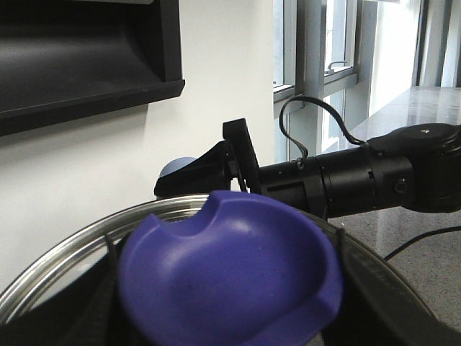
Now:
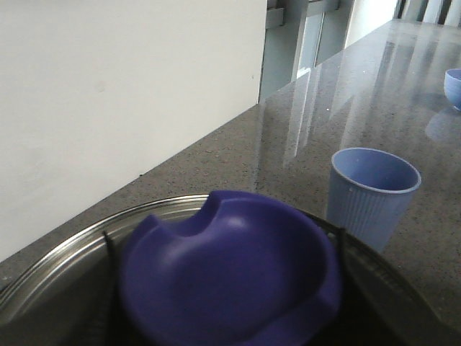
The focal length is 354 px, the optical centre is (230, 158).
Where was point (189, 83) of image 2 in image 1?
hidden
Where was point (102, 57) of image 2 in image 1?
[152, 177]
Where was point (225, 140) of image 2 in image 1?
hidden
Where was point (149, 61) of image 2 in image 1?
hidden
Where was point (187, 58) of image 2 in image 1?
hidden
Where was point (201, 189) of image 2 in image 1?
hidden
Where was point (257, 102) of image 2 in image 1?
hidden
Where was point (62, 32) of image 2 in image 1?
[128, 167]
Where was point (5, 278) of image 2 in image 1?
hidden
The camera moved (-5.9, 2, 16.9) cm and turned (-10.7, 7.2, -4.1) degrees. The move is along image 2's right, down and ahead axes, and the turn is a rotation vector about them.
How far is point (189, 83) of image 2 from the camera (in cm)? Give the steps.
Match in image 1: hidden, so can't triangulate
Depth by eye ≈ 52.9 cm
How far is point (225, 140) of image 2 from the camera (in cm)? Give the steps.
Match in image 1: hidden, so can't triangulate
Depth by eye ≈ 60.1 cm
